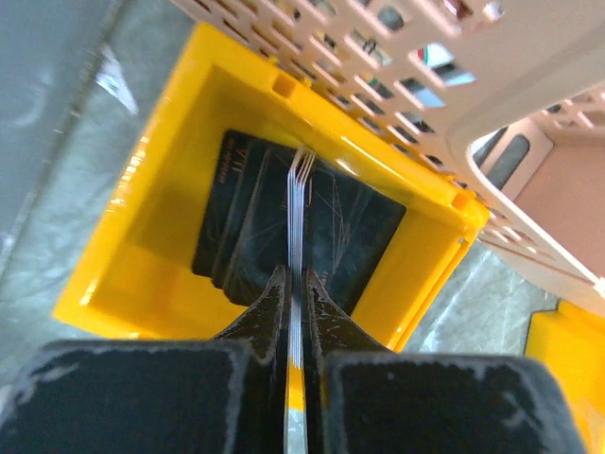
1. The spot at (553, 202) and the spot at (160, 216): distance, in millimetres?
Estimated: 234 mm.
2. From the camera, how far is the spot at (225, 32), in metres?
Depth: 0.180 m.
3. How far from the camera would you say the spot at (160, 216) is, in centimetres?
Maybe 20.1 cm.
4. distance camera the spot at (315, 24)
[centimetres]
Looks like 11.7 cm.
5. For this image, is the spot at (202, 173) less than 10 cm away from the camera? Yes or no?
no
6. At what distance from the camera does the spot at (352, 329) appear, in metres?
Approximately 0.091 m.
